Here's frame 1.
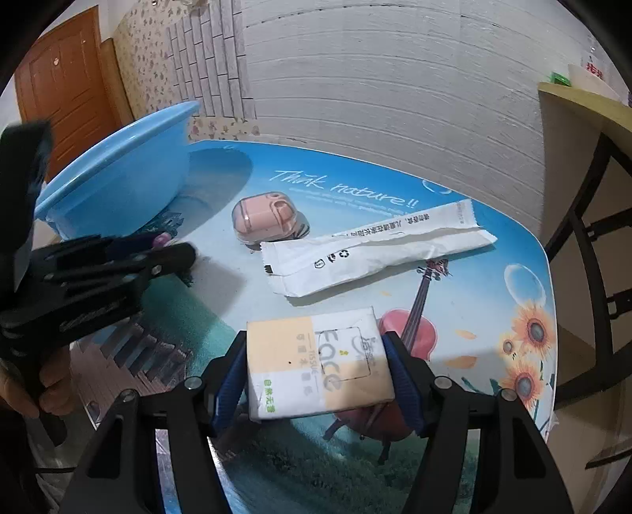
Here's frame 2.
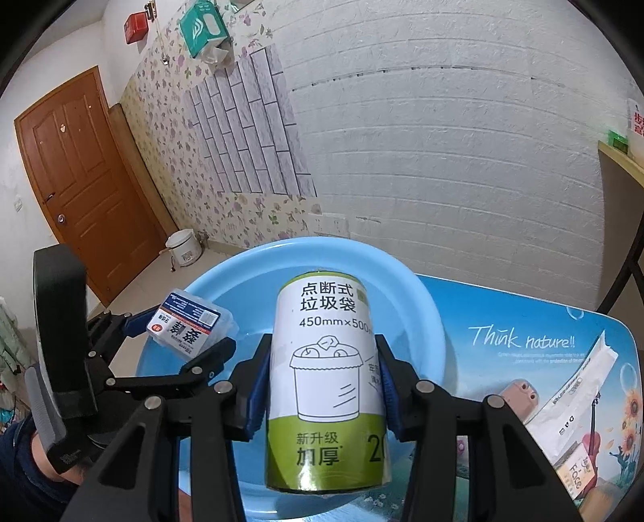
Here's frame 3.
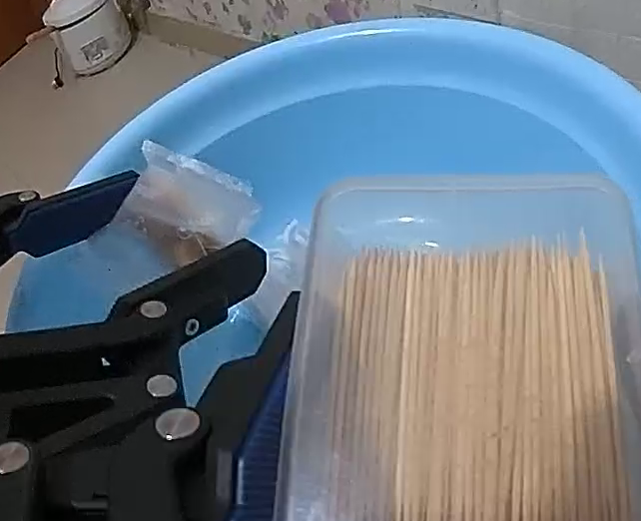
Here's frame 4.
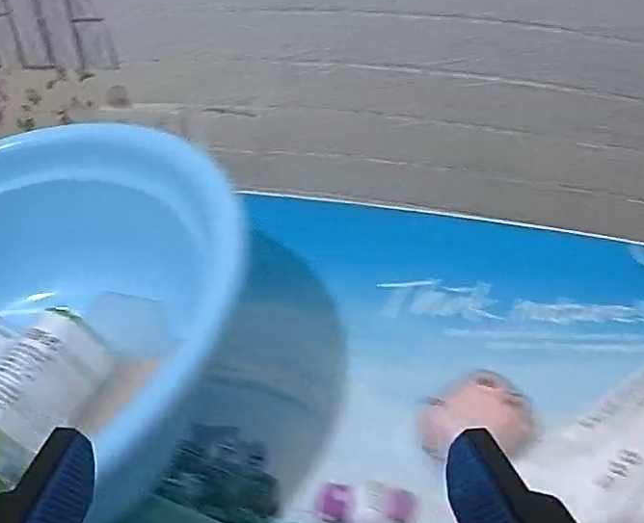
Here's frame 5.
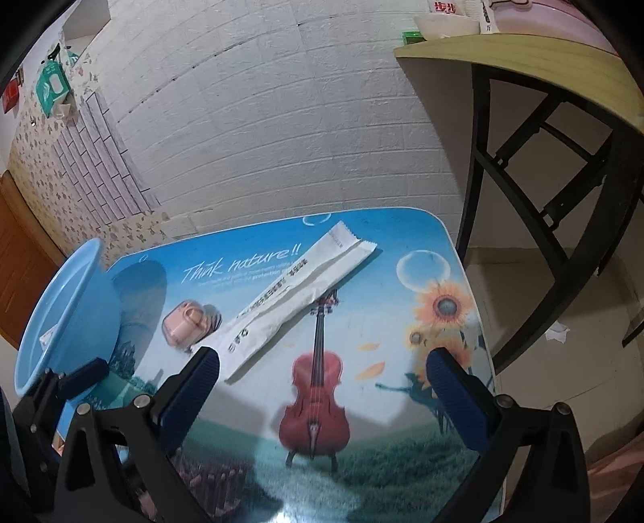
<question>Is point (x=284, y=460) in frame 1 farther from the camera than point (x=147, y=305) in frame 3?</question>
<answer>No</answer>
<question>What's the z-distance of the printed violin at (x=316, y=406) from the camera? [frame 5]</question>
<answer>14.6 cm</answer>
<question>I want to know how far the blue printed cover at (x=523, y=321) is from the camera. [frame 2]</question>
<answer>21.9 cm</answer>
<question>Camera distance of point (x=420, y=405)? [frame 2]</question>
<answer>6.6 cm</answer>
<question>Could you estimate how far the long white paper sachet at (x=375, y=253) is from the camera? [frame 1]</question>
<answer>14.6 cm</answer>
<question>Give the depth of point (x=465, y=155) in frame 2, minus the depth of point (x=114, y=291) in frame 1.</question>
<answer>41.5 cm</answer>
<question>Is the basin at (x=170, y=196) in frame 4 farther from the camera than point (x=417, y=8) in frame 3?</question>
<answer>No</answer>
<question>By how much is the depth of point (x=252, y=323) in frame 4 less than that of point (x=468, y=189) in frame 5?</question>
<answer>20.0 cm</answer>
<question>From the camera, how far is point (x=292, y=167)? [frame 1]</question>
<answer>26.0 cm</answer>
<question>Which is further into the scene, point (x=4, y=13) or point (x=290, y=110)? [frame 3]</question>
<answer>Point (x=4, y=13)</answer>
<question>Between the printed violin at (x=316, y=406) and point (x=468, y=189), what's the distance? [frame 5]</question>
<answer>60.4 cm</answer>
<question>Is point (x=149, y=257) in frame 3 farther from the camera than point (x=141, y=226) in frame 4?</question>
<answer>No</answer>
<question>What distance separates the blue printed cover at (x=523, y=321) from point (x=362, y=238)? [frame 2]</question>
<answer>71.2 cm</answer>
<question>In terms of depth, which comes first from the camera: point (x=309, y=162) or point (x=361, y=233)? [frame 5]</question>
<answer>Point (x=361, y=233)</answer>
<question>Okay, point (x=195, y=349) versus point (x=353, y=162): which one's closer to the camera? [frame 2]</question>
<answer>Point (x=195, y=349)</answer>
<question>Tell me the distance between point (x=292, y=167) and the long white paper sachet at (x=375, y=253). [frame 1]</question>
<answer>17.0 cm</answer>
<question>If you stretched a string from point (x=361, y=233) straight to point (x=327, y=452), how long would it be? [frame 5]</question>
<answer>20.4 cm</answer>
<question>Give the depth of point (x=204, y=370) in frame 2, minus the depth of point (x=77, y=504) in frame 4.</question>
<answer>4.2 cm</answer>
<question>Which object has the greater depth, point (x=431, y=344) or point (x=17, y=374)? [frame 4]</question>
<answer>Point (x=431, y=344)</answer>
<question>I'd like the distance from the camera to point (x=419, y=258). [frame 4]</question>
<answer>34.5 cm</answer>
